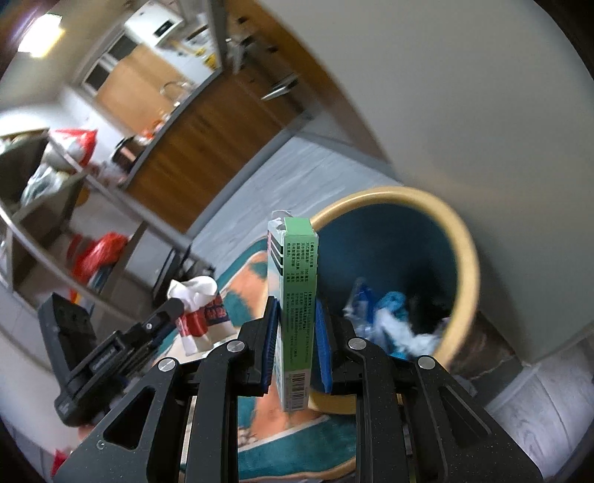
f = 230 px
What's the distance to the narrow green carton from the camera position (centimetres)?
11.4

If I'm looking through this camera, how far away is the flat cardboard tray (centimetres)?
not in this picture

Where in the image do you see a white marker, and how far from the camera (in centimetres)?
can't see any white marker

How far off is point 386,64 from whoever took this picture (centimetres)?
11.7

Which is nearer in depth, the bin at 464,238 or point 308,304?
point 308,304

